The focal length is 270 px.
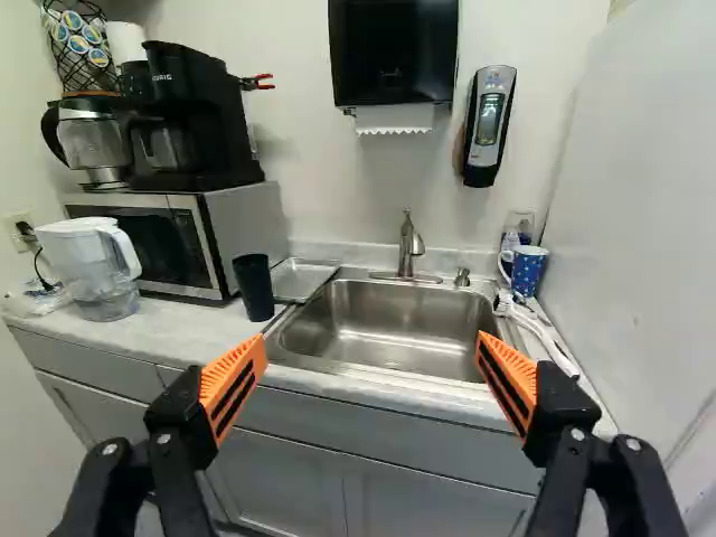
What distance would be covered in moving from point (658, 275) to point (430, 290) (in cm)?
56.4

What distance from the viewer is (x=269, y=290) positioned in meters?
0.706

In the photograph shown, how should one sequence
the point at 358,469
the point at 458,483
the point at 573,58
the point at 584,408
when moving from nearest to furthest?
the point at 584,408, the point at 458,483, the point at 358,469, the point at 573,58

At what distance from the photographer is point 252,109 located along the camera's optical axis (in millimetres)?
937

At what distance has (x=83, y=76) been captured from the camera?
0.795 metres

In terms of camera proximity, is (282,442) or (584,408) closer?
(584,408)

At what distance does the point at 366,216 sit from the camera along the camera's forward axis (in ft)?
3.305

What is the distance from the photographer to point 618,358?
0.442 m

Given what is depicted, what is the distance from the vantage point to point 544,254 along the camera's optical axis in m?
0.747

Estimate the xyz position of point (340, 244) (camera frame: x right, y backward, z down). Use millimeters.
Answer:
(-108, -1054, -142)

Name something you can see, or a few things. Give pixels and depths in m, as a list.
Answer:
- black tumbler [254,288]: 0.675 m
- blue patterned mug [527,271]: 0.775 m
- sink [386,318]: 0.965 m
- desk [184,337]: 0.661 m
- shallow metal tray [305,282]: 0.930 m
- faucet [410,245]: 0.882 m

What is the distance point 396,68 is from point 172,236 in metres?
0.709

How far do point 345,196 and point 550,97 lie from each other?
26.70 inches

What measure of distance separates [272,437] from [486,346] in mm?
646

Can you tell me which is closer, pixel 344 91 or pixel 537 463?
pixel 537 463

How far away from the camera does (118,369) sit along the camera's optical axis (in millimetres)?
678

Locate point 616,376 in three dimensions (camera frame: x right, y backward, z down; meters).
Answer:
(0.416, -0.438, 0.160)

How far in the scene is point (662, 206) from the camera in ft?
1.240
